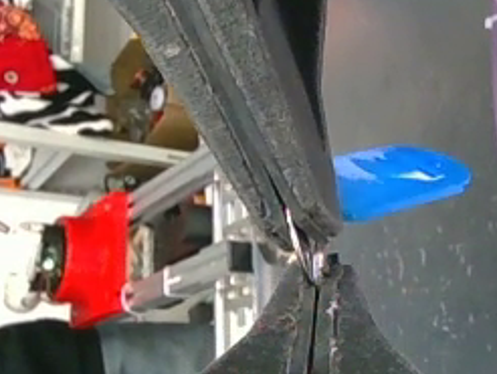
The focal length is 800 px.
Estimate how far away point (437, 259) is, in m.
0.573
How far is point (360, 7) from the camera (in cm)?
69.5
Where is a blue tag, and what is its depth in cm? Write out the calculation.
Position in the image: (394, 178)
Endpoints: (397, 146), (409, 208)
Span in the image = sqrt((409 - 397)^2 + (208 - 146)^2) = 63 px
True span ≈ 1.2 cm
Distance = focal length * true span / span in the image = 800 * 1.2 / 63 = 15.2 cm
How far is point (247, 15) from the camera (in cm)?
11.6
